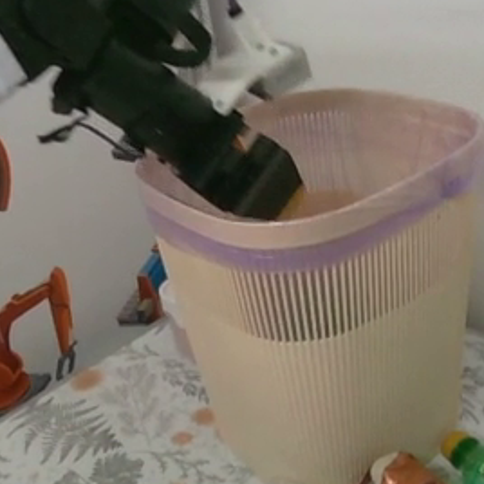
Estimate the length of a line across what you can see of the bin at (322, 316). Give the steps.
Physical size ≈ 24.2 cm
Edge pixels: (189, 337), (472, 249)
Size in the image = sqrt((472 - 189)^2 + (337 - 249)^2) = 296 px
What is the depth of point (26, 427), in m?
0.827
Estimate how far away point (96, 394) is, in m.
0.853
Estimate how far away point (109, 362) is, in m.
0.907
